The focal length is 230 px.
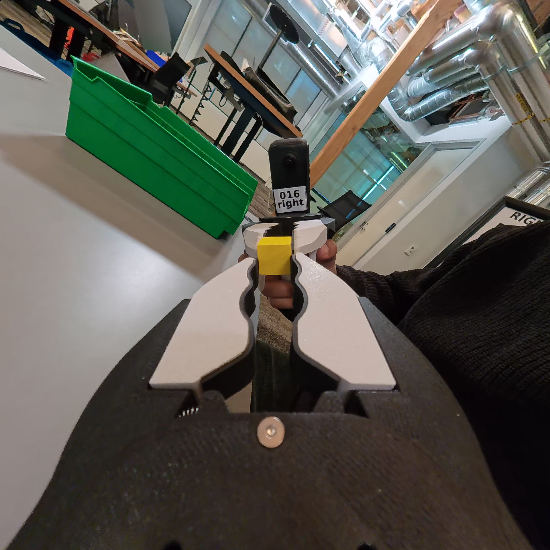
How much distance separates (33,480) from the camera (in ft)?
0.35

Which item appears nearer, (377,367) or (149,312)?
(377,367)

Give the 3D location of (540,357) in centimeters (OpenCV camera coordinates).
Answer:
(22.4, 7.0, 19.5)

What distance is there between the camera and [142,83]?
2742 mm

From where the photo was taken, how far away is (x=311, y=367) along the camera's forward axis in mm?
68

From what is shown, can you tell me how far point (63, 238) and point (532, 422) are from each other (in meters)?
0.42

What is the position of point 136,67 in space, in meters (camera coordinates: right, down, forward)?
(-1.565, -2.337, 2.602)

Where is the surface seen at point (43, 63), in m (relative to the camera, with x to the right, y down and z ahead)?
(-0.511, -0.468, 0.510)

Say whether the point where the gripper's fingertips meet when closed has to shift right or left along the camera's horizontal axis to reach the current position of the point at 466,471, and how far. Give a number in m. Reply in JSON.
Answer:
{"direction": "right", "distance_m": 0.040}

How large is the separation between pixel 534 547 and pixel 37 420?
1.036ft

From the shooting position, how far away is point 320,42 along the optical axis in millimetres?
4119

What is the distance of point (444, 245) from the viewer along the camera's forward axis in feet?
9.46

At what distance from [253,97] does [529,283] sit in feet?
5.70

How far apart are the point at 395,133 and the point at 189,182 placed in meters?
5.37

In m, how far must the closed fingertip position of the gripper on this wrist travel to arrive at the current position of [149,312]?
0.14

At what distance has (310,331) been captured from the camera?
0.08 meters

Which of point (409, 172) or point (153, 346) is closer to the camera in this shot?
point (153, 346)

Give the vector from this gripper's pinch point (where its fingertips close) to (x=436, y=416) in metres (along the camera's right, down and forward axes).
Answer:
(0.040, 0.044, -0.088)

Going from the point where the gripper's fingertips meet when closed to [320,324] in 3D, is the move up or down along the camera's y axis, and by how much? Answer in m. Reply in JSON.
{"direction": "down", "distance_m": 0.027}

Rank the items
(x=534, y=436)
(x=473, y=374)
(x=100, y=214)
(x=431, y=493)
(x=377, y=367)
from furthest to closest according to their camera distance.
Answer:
1. (x=100, y=214)
2. (x=473, y=374)
3. (x=534, y=436)
4. (x=377, y=367)
5. (x=431, y=493)

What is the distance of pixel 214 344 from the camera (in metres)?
0.07

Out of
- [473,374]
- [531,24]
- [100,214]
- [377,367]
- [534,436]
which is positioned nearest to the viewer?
[377,367]

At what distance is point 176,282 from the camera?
0.27 meters

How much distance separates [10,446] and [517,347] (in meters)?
0.37

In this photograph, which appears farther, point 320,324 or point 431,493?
point 320,324

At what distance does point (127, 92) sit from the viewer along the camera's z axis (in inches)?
16.50

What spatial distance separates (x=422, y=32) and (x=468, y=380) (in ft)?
10.91
